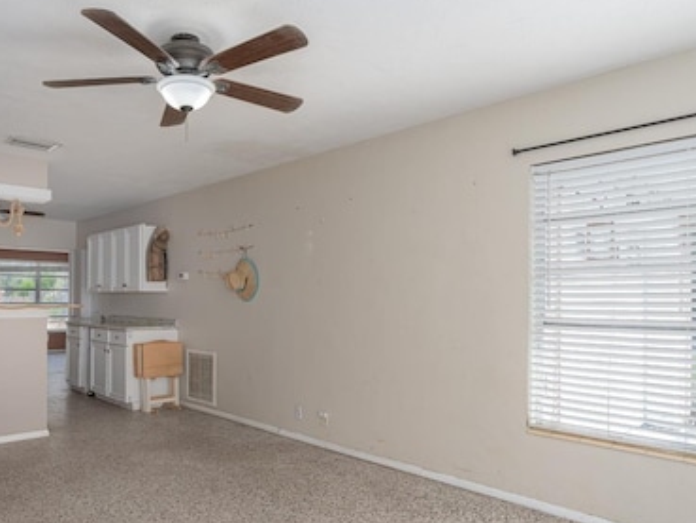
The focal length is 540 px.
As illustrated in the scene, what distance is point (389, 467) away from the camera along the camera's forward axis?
13.5ft

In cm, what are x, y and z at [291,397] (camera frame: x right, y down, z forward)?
(-55, 127, 496)

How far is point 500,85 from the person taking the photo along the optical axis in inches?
137

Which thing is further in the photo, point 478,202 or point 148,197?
point 148,197

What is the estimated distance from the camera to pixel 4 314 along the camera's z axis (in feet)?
14.6

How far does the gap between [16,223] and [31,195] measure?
0.29 metres

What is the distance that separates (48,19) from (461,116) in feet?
8.56

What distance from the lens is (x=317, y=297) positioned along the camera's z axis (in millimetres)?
4781

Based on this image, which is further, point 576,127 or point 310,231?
point 310,231

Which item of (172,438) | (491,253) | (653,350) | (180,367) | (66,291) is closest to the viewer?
(653,350)

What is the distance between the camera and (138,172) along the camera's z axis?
17.4ft

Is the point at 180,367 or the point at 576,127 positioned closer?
the point at 576,127

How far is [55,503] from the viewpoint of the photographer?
310 cm

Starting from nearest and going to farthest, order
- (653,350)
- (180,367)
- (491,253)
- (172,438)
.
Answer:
1. (653,350)
2. (491,253)
3. (172,438)
4. (180,367)

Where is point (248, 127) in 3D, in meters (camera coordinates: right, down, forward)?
(-0.77, -0.99, 4.06)

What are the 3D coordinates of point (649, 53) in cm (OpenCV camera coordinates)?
(153, -106, 312)

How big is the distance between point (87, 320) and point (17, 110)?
4.67 metres

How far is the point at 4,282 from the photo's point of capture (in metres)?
8.24

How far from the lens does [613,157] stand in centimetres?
330

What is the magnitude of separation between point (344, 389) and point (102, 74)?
2950mm

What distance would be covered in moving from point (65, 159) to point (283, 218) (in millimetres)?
2077

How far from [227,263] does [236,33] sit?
335 centimetres

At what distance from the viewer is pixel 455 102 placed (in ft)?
12.2
